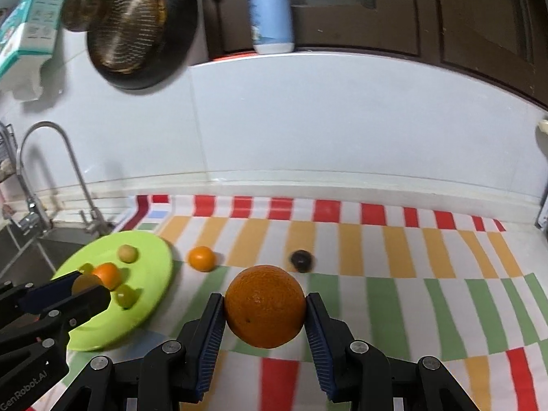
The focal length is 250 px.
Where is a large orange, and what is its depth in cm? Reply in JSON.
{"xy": [264, 298], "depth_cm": 10.5}
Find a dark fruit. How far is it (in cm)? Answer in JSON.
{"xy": [302, 260], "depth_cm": 28.9}
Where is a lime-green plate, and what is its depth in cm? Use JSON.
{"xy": [149, 274], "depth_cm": 30.0}
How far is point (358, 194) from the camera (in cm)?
37.9
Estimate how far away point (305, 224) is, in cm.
37.9
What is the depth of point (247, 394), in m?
0.185
